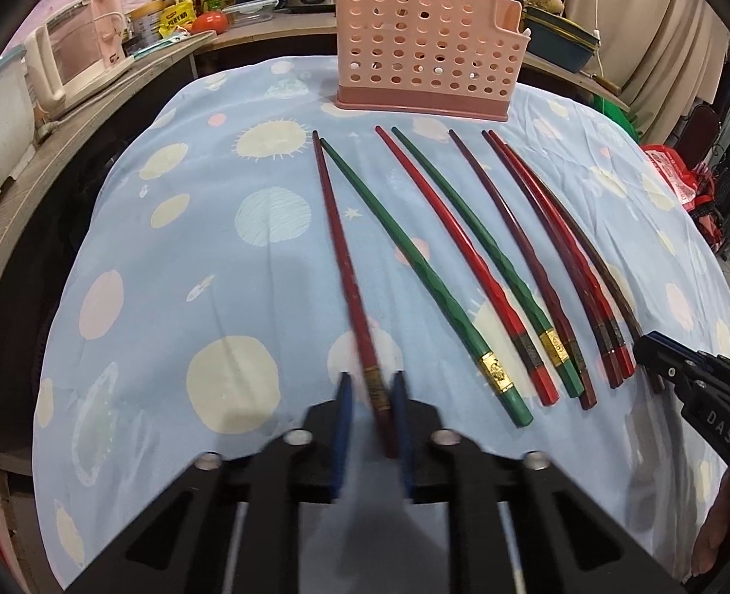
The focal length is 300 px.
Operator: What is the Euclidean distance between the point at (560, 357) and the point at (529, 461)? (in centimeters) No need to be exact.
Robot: 9 cm
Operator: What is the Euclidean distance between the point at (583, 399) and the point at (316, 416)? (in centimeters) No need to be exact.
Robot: 13 cm
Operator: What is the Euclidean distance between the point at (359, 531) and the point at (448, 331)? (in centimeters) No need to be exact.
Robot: 10 cm
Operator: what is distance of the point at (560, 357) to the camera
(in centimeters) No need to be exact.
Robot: 13 cm
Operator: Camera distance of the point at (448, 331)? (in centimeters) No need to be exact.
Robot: 14 cm
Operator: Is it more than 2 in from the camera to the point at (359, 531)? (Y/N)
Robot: Y
